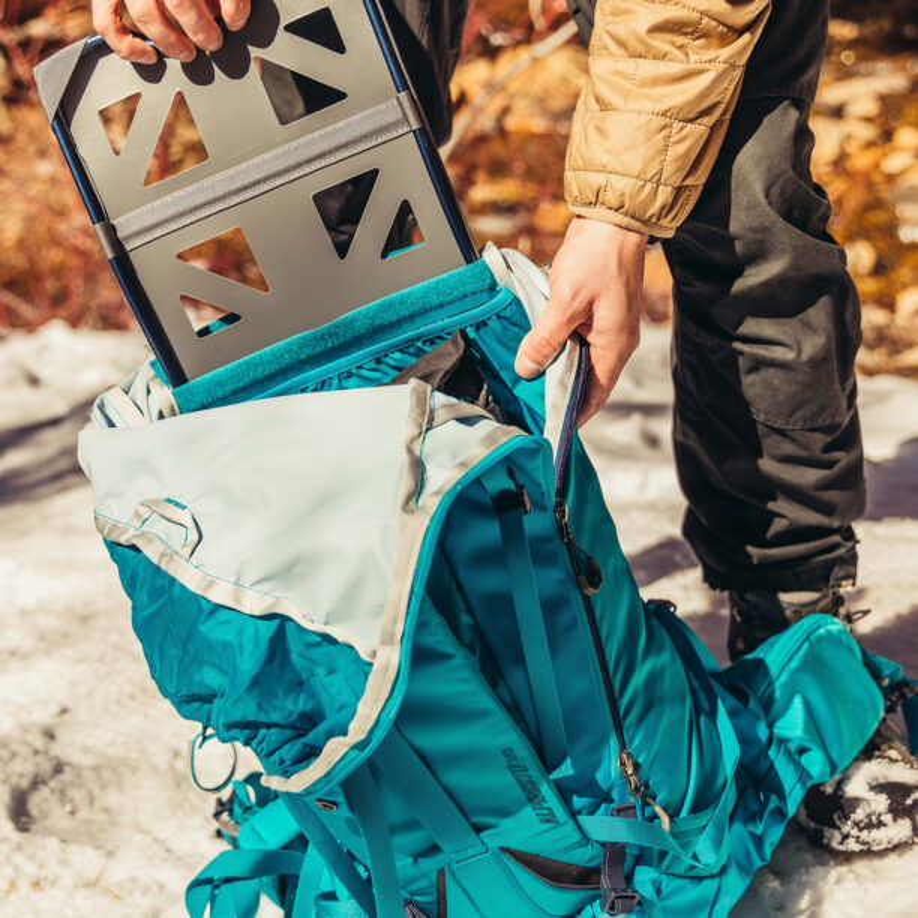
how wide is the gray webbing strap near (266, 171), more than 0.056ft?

yes

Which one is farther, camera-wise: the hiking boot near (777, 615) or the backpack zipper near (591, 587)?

Comparing how far the hiking boot near (777, 615) and the backpack zipper near (591, 587) are from the camera, the farther is the hiking boot.

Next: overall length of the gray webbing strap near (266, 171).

The maximum extent of the gray webbing strap near (266, 171) is roughly 1.0ft.

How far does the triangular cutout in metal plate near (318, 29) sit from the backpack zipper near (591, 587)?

The vector from the backpack zipper near (591, 587) to the triangular cutout in metal plate near (318, 29) has a length of 2.0ft.

